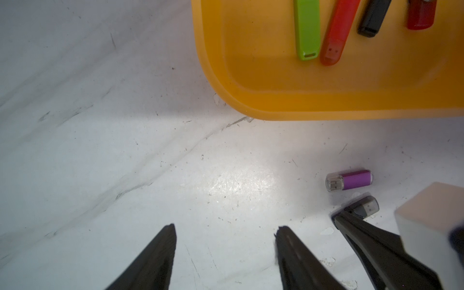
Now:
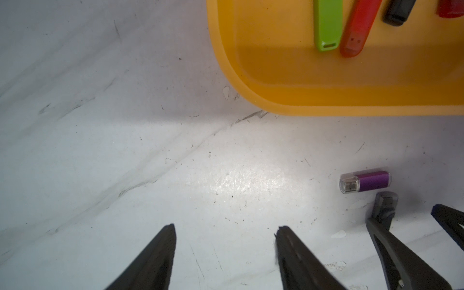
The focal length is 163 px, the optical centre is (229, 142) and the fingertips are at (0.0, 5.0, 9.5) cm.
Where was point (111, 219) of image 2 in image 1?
[109, 221]
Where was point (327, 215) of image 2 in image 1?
[315, 213]
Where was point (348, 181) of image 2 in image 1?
[333, 180]
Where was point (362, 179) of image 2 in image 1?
[346, 178]
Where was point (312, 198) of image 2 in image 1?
[300, 197]
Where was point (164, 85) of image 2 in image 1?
[158, 92]
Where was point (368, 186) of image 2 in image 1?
[351, 185]
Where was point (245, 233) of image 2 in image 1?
[238, 232]
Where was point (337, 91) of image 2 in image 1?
[318, 96]
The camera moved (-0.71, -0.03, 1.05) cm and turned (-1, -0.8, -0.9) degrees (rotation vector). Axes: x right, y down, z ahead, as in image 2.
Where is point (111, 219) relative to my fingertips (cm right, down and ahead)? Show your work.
Match in image 1: (109, 221)
Lens distortion: small
Corrected for the turn = (109, 221) rotated by (1, 0.8, 0.9) degrees = (112, 215)
Parallax in y = 215 - 219 = -4 px, too small to triangulate
Estimated depth ~ 19.5 cm
Right of the camera ~ -14.1 cm
Down from the camera ~ 8.5 cm
From the fingertips = (right, down, depth) - fingertips = (-14.1, 8.5, 19.5) - (0.0, 5.0, 9.5) = (-14.1, 3.5, 10.0) cm
Between the fingers? no
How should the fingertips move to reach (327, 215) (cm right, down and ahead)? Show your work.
Match in image 1: (315, 213)
Lens distortion: small
Corrected for the turn = (315, 213) rotated by (1, 0.8, 0.9) degrees = (316, 212)
Parallax in x = 316 - 327 = -11 px
Pixels from centre = 316 - 229 = 87 px
Depth = (focal length * move right - pixels from centre * move ahead) / parallax = (163 * (-0.71) - 87 * 1.05) / (-11) = (-115.73 - 91.35) / (-11) = -207.08 / (-11) = 18.8 cm
Right of the camera ~ 11.4 cm
Down from the camera ~ 7.9 cm
From the fingertips = (right, down, depth) - fingertips = (11.4, 7.9, 18.8) - (0.0, 5.0, 9.5) = (11.4, 2.9, 9.3) cm
Between the fingers? no
